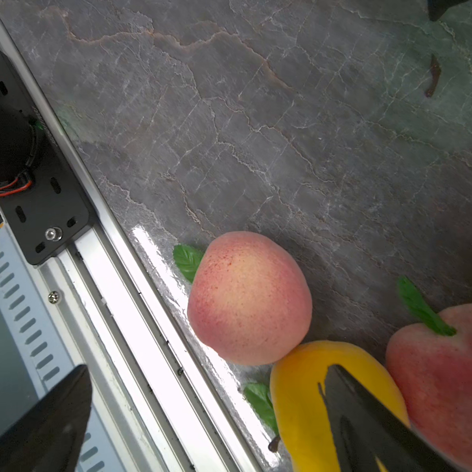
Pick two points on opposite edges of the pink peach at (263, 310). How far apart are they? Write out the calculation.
Actual span ≈ 6.9 cm
Opposite edges: (198, 267), (304, 337)
Apparent span = √((304 − 198)² + (337 − 267)²) = 127 px
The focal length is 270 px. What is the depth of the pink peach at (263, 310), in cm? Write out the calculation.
Depth = focal length × actual span ÷ apparent span = 270 × 6.9 ÷ 127 = 14.7 cm
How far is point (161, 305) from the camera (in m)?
0.218
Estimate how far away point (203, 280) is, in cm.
14.9
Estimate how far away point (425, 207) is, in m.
0.191
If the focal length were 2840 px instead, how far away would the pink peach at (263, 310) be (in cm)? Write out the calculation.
Depth = focal length × actual span ÷ apparent span = 2840 × 6.9 ÷ 127 = 154.3 cm
